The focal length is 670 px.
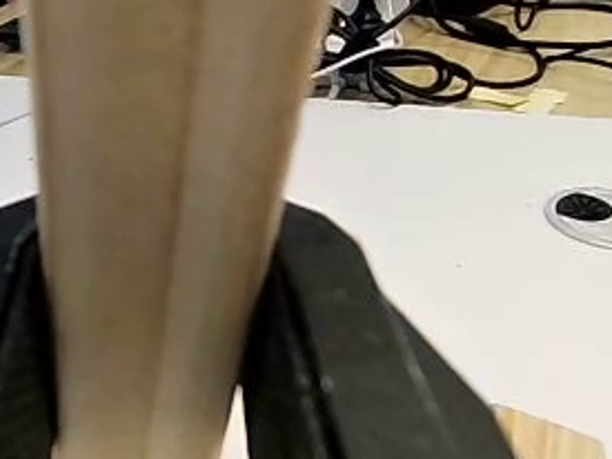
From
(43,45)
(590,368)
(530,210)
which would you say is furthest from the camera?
(530,210)

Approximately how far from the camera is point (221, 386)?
8.0cm

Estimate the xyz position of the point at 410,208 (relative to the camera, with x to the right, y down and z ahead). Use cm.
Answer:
(5.0, -1.1, 36.0)

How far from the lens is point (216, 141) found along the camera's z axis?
0.202 feet

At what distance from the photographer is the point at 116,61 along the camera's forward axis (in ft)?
0.187

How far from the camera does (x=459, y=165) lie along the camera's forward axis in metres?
0.389

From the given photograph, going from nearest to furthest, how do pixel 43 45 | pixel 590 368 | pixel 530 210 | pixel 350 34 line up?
pixel 43 45, pixel 590 368, pixel 530 210, pixel 350 34

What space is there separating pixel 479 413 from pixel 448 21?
23.36 inches

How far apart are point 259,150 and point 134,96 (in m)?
0.013

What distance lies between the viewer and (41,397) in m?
0.072

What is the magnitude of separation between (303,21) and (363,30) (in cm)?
53.6

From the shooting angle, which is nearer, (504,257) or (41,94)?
(41,94)

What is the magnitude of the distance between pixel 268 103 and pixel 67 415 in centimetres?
4.5

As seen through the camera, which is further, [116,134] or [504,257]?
[504,257]

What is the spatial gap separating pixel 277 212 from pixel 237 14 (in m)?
0.022

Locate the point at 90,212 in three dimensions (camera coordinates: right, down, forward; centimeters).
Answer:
(-2.1, -0.1, 6.4)

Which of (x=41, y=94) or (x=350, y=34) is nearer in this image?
(x=41, y=94)

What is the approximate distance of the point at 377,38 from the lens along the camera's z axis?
0.571m

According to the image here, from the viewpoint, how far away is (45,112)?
0.197 ft

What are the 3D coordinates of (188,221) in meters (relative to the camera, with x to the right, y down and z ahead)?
(-0.011, -0.001, 0.065)

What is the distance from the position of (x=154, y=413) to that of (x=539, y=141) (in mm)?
367

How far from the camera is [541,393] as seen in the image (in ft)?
0.893

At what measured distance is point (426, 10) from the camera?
2.084 feet
